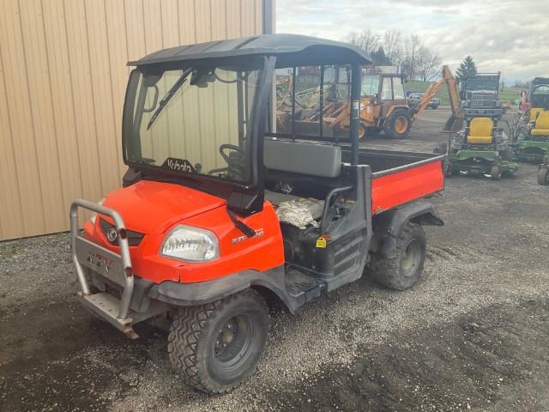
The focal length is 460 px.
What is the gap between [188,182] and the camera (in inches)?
132

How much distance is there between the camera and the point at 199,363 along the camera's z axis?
2.83 m

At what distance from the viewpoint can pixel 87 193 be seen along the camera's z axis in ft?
20.8

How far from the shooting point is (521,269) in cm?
516

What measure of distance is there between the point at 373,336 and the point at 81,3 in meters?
5.34

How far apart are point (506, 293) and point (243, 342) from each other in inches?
113

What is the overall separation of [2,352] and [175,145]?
2072mm

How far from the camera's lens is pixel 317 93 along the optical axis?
4.30 m

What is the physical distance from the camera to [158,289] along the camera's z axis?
273cm

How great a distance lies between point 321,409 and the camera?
2898 mm

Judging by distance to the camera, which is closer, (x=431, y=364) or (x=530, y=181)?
(x=431, y=364)

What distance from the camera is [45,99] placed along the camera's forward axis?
5867 millimetres

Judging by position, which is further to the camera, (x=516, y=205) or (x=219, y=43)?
(x=516, y=205)

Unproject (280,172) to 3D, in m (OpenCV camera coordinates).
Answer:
(0.06, -0.30, 4.22)

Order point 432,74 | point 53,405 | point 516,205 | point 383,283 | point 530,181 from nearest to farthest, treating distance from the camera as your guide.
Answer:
point 53,405 < point 383,283 < point 516,205 < point 530,181 < point 432,74

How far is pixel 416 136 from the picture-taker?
757 inches

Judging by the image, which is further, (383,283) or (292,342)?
(383,283)

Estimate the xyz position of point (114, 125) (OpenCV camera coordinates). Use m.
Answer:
(-2.22, -1.11, 6.36)

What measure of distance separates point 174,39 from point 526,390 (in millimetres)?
5899

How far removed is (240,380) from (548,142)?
37.2ft

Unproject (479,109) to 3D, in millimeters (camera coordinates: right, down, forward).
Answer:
(5445, -2557, 12156)

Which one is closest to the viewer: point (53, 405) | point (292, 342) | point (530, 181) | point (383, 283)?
point (53, 405)

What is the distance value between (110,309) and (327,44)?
2296 millimetres
